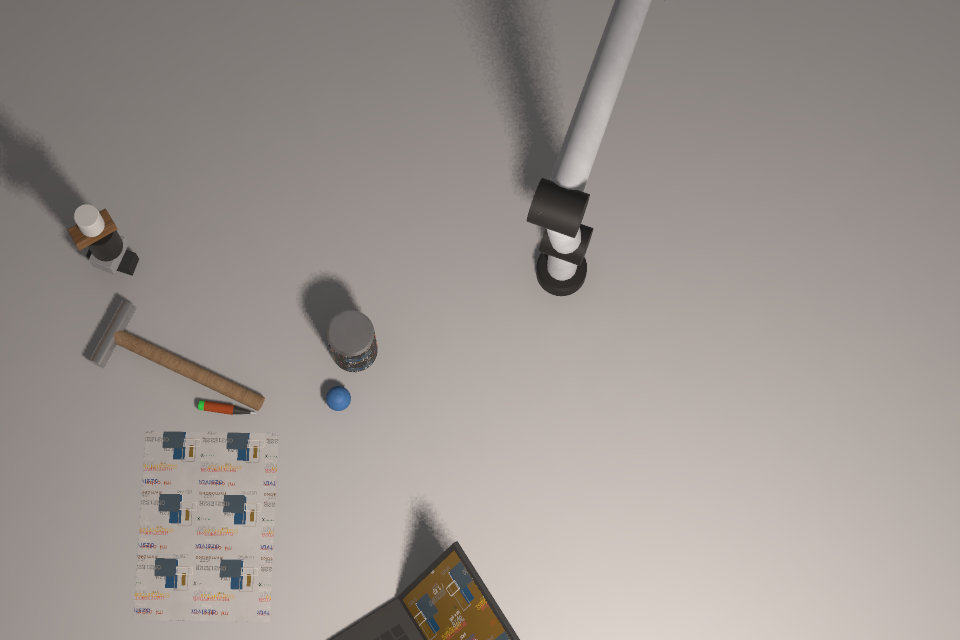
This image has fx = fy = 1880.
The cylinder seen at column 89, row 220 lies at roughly 2.84m from the camera.
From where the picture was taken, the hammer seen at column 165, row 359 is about 2.99m away.
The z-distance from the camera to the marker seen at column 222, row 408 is 2.98m.
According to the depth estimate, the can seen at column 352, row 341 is 2.91m from the camera.
